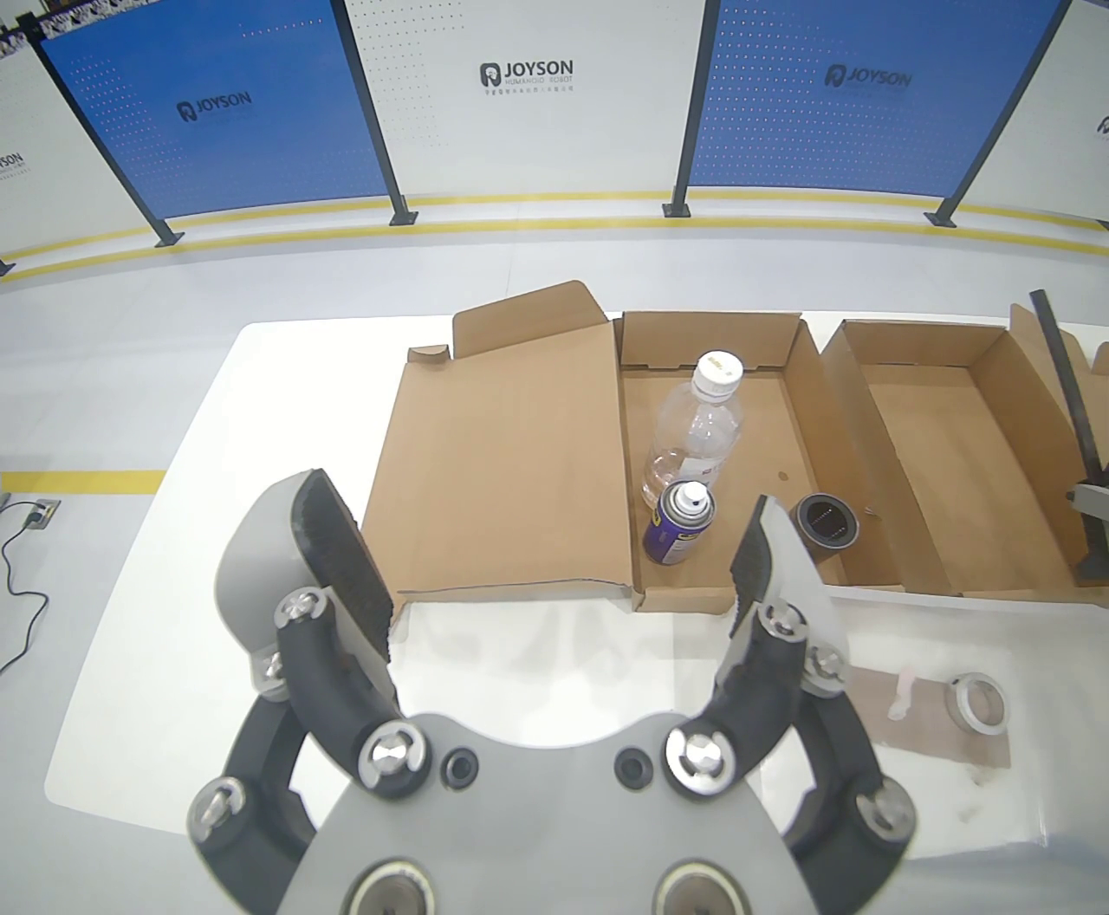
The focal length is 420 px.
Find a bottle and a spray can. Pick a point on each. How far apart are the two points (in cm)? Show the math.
Bottle: pixel (698, 427), depth ≈ 30.3 cm
Spray can: pixel (683, 513), depth ≈ 31.2 cm
Difference across the image ≈ 6.4 cm
Depth difference = 31.2 − 30.3 = 0.9 cm
Total distance = √(difference across the image² + depth difference²) = √(6.4² + 0.9²) = 6.5 cm
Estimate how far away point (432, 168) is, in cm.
208.4
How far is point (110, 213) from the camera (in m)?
2.264
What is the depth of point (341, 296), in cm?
191.2
